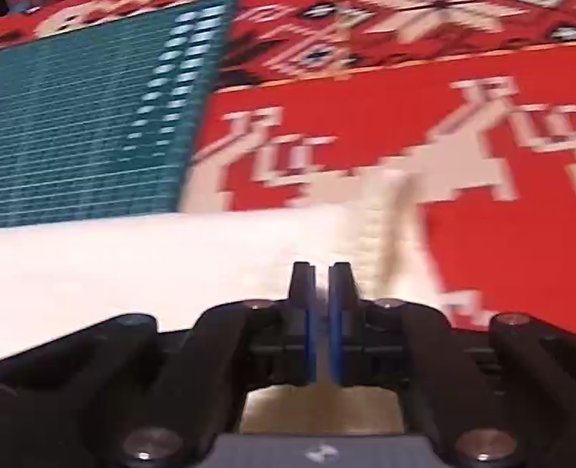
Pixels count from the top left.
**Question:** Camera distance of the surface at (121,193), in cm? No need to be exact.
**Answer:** ~26 cm

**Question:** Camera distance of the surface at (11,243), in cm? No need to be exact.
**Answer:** ~23 cm

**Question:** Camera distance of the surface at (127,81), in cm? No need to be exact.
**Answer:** ~33 cm

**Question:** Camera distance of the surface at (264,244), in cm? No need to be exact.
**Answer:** ~19 cm

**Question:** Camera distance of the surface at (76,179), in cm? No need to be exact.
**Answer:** ~27 cm

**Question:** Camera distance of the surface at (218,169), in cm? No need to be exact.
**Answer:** ~25 cm

